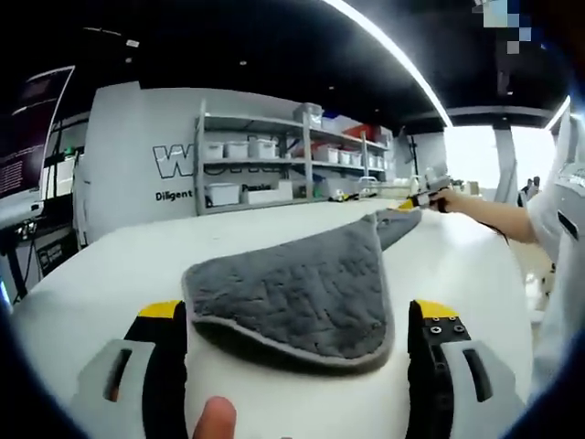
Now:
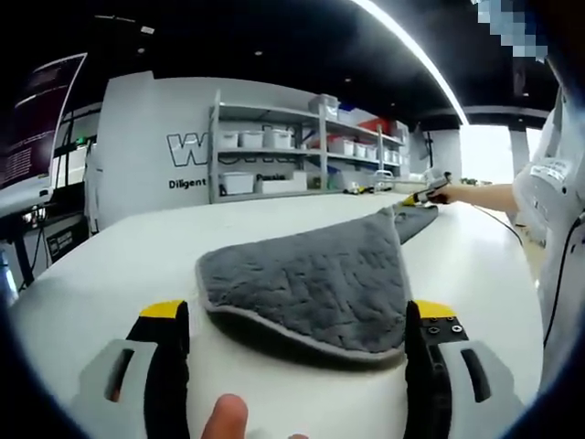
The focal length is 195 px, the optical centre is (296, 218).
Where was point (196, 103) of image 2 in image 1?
[182, 114]
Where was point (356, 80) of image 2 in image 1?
[339, 87]
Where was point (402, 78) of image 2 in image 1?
[386, 83]
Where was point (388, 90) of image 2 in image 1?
[372, 96]
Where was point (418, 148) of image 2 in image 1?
[402, 152]
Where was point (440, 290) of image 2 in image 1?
[421, 294]
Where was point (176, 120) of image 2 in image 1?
[162, 131]
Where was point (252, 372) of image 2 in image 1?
[236, 378]
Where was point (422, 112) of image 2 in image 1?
[406, 117]
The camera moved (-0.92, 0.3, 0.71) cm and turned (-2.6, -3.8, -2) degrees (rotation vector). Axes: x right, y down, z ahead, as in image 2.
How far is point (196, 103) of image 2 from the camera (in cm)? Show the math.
Match in image 1: (182, 114)
Lens distortion: too large to triangulate
Estimated depth ~ 216.6 cm
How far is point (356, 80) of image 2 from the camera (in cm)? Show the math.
Match in image 1: (339, 87)
Lens distortion: too large to triangulate
Estimated depth ~ 269.6 cm
